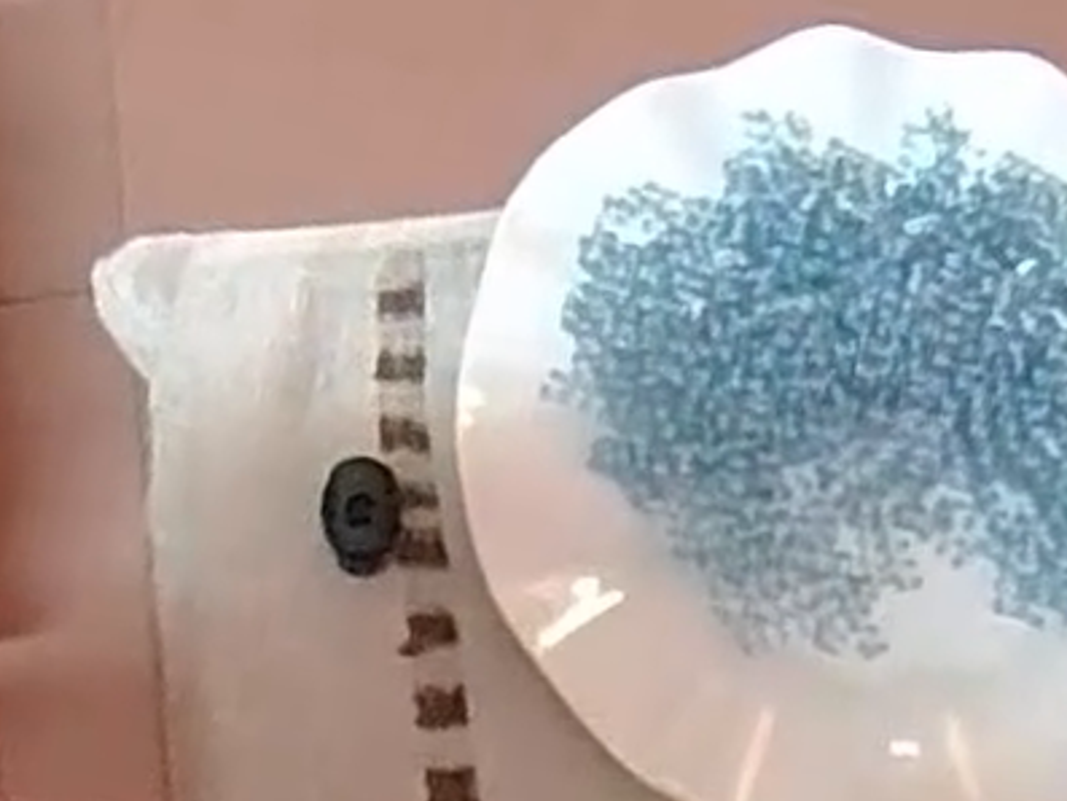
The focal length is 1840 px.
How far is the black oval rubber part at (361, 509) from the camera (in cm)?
39.9
